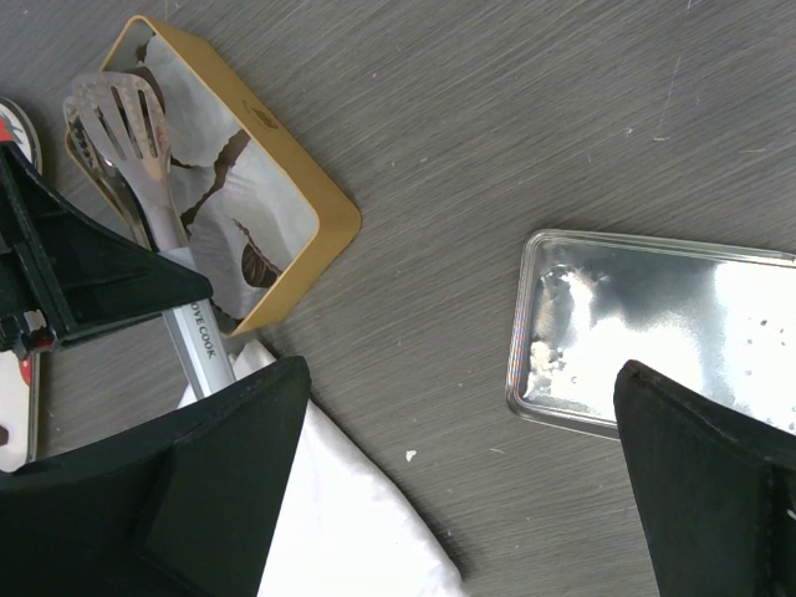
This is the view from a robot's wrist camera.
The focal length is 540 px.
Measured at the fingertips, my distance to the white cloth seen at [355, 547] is 294 mm.
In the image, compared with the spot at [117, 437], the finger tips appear higher.
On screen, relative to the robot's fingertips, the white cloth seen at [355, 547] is lower.
